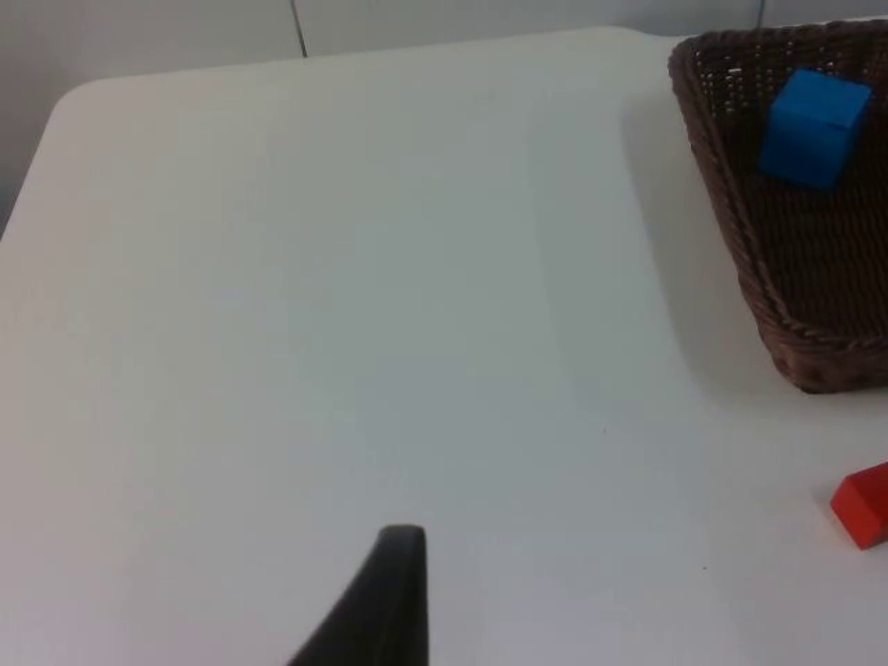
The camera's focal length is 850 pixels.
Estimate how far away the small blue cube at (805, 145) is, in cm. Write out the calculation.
True size ≈ 6.8 cm
Edges: (794, 182), (828, 77)
Apparent size = sqrt((828 - 794)^2 + (182 - 77)^2) = 110 px
Depth = focal length * true size / apparent size = 850 * 6.8 / 110 = 52.5 cm
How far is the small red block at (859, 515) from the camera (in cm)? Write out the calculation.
True size ≈ 3.7 cm
Edges: (859, 472), (859, 547)
Apparent size = 547 - 472 = 75 px
Depth = focal length * true size / apparent size = 850 * 3.7 / 75 = 41.9 cm
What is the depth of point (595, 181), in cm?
61.2
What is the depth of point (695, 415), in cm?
47.5
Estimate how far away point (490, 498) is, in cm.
45.1
